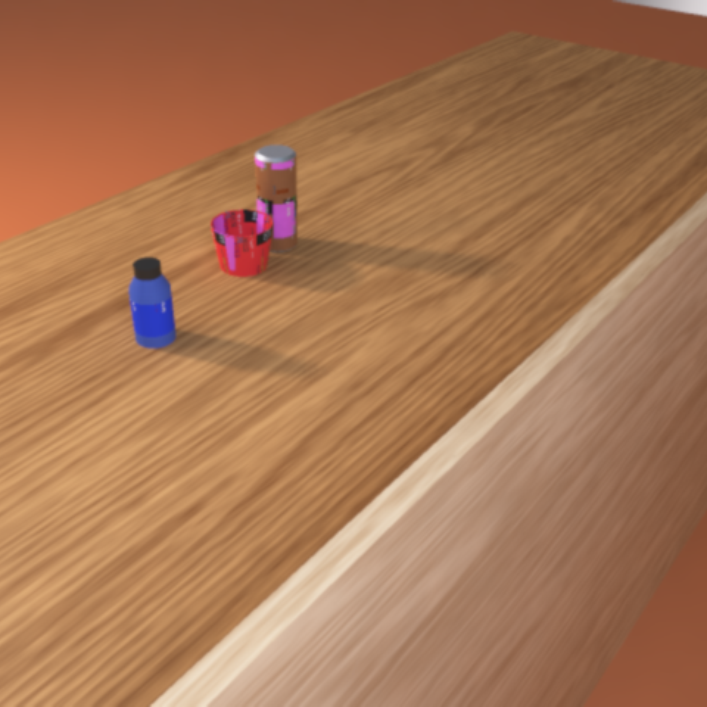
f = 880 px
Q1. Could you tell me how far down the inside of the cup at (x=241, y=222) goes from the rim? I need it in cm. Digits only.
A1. 5.8

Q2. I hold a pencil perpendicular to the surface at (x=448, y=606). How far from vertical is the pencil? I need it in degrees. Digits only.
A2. 90

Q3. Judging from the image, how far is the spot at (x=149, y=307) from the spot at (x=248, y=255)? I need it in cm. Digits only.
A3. 18.8

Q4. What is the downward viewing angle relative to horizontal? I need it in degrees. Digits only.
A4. 34

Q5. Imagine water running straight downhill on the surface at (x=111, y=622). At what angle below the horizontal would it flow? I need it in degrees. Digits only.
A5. 0

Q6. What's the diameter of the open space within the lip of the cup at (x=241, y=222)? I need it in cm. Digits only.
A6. 7.6

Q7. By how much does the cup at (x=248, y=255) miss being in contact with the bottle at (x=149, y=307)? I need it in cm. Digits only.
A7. 13.1

